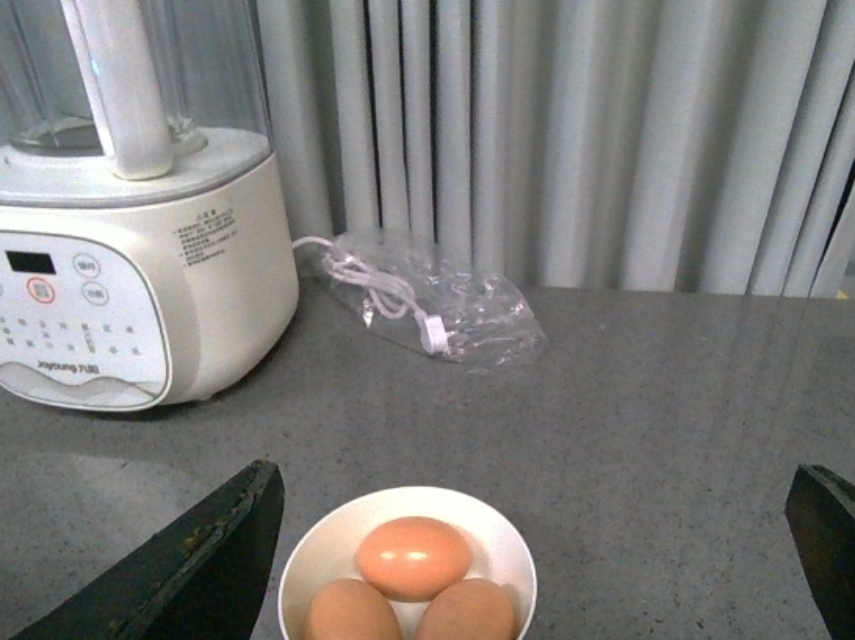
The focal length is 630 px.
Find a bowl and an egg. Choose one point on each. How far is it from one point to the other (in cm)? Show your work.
Bowl: at (321, 559), depth ≈ 30.6 cm
Egg: at (412, 556), depth ≈ 30.5 cm
Offset across the image ≈ 4.5 cm
Depth offset = 30.6 - 30.5 = 0.1 cm
Distance = √(offset across the image² + depth offset²) = √(4.5² + 0.1²) = 4.5 cm
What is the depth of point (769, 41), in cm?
54.3
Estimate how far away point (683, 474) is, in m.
0.418
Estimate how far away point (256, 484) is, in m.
0.093
